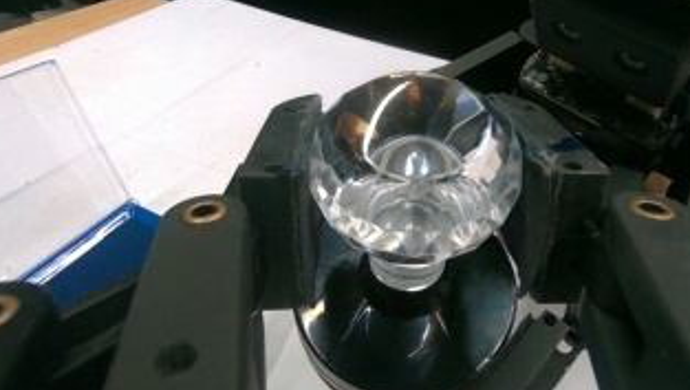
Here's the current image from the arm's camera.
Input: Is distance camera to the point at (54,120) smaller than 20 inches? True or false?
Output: true
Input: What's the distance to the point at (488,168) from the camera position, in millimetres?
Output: I'd estimate 80 millimetres.
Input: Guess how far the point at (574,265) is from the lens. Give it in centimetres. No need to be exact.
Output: The point at (574,265) sits about 8 centimetres away.
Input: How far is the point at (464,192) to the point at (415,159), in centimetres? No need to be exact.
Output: It comes to 1 centimetre.
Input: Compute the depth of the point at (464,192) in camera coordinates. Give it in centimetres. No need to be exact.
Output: Maybe 8 centimetres.
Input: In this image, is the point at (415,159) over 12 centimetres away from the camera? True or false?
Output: false
